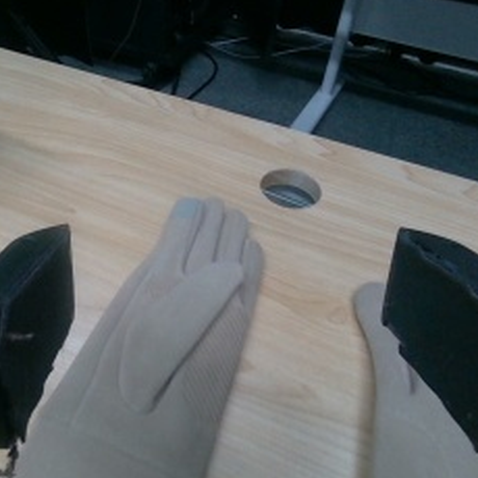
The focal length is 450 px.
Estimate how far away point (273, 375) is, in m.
0.258
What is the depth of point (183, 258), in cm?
31.3
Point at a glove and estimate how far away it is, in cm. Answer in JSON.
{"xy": [125, 427], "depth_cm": 23.2}
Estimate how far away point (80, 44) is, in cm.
154.2
